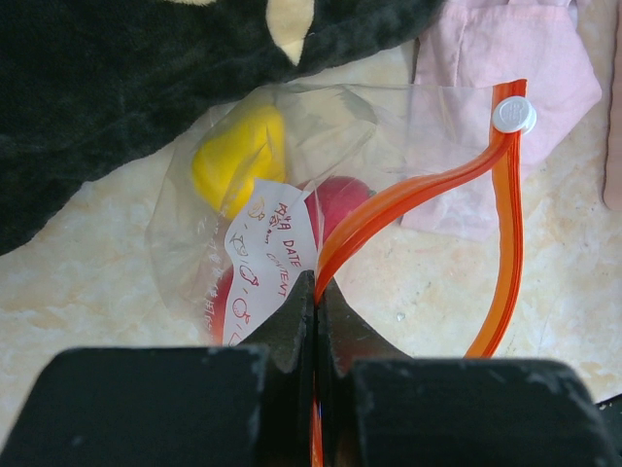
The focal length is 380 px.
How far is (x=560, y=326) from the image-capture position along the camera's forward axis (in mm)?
413

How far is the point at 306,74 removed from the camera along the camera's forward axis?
0.301 metres

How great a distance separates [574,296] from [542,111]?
0.211 metres

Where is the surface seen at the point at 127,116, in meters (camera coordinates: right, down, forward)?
(-0.124, -0.077, 0.247)

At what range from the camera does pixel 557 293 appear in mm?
412

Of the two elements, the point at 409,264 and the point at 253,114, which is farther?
the point at 409,264

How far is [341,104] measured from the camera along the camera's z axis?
1.156ft

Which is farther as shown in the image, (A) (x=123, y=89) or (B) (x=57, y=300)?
(B) (x=57, y=300)

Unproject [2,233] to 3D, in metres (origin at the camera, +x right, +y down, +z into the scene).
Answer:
(-0.201, -0.001, 0.240)

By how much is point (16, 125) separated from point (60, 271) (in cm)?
15.1

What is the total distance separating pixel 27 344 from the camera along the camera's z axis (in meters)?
0.304

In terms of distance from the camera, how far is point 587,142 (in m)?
0.416

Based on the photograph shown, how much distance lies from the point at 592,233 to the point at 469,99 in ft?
0.743

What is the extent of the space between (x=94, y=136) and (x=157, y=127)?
4.0 cm

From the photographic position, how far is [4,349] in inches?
11.84

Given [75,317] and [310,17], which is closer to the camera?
[310,17]

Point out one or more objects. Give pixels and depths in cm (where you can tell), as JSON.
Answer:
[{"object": "red fruit", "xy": [341, 199]}, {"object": "orange zipper", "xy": [418, 190], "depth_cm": 13.3}, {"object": "yellow fruit", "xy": [238, 156], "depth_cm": 29.9}, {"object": "white slider", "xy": [512, 115]}]

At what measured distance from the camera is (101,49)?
0.632ft
